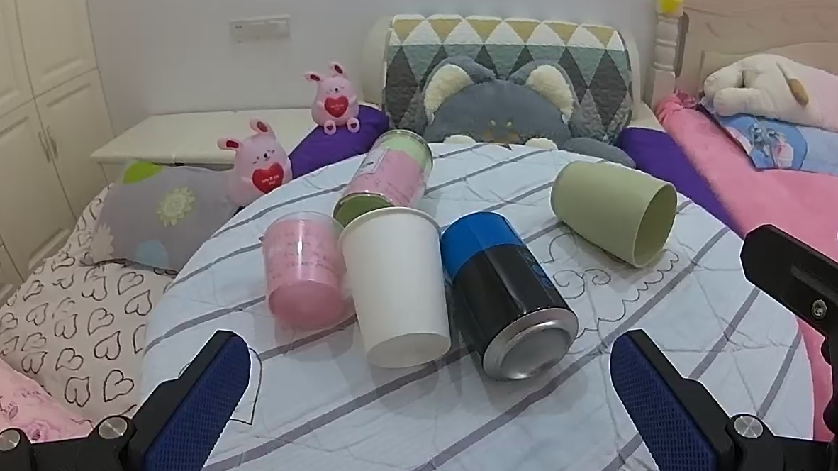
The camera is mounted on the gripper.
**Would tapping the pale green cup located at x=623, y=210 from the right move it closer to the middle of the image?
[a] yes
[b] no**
[a] yes

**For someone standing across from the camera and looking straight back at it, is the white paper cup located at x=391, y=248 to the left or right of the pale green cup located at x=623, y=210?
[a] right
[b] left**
[a] right

